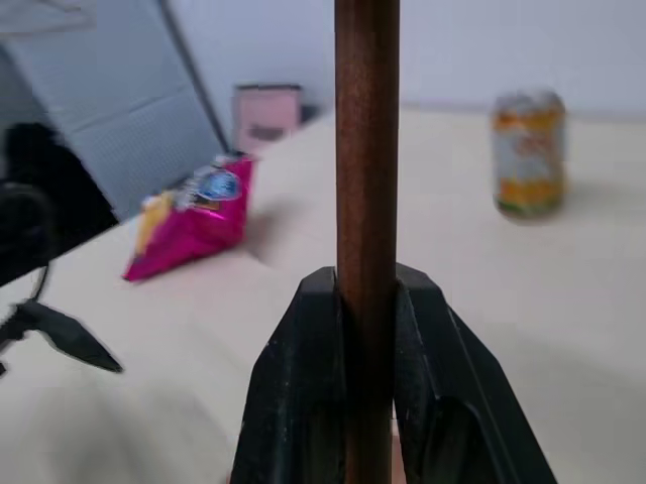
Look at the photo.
<question>I want to know how far the spot at [517, 228] is from the camera.</question>
<answer>38.9 centimetres</answer>
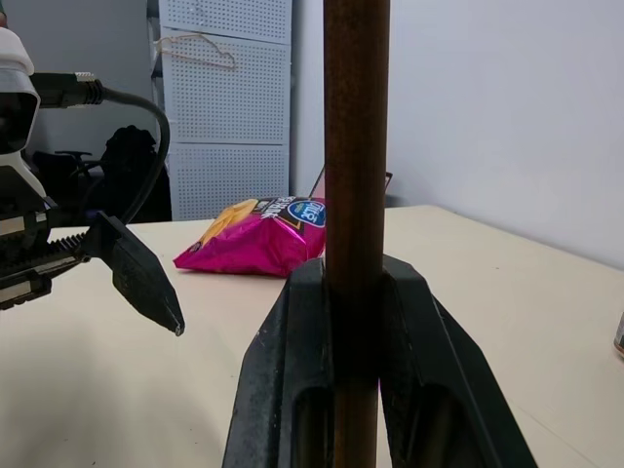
<question>I want to know how far the spot at [165, 34] is from the camera.</question>
<answer>130.3 centimetres</answer>
